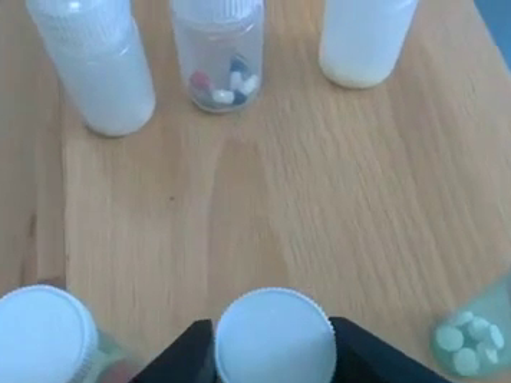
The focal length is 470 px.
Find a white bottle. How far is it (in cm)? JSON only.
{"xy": [88, 29], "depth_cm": 14.7}
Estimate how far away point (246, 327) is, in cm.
9.9
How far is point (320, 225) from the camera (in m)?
0.178
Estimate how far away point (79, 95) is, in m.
0.174
